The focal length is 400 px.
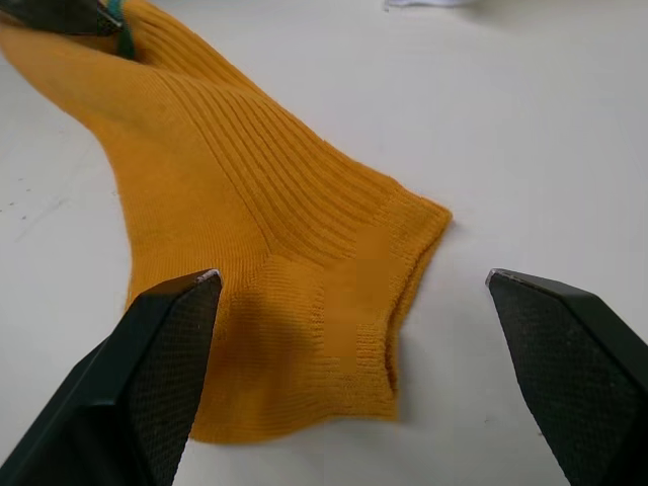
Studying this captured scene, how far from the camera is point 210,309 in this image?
0.091 metres

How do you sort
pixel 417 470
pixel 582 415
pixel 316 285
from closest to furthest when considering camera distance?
pixel 582 415 < pixel 417 470 < pixel 316 285

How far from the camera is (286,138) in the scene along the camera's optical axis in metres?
0.131

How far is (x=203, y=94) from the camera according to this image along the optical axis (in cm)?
14.3

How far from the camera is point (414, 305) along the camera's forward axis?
110 millimetres

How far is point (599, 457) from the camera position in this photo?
0.063m

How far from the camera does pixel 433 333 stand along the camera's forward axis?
0.105 m

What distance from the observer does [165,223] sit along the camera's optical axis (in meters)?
0.132

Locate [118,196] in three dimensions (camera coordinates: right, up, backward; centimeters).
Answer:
(-7.4, 1.6, -14.3)

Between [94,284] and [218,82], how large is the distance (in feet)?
0.287

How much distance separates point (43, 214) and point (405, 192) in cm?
13.2

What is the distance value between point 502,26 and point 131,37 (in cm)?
15.6

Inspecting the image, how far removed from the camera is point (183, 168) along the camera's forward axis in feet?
0.449

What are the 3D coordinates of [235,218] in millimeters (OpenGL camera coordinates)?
(-28, 8, -127)

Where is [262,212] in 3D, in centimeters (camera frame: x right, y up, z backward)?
(-1.9, 0.9, -12.5)

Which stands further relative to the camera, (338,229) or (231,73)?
(231,73)

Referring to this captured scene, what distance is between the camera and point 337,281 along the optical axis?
11.4 cm

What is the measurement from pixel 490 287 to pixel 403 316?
0.024 m

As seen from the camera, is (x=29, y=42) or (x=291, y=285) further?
(x=29, y=42)

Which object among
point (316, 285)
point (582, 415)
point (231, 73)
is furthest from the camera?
point (231, 73)

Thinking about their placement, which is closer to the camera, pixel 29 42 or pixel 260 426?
pixel 260 426

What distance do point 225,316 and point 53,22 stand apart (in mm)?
159

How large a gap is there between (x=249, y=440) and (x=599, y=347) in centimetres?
7.7
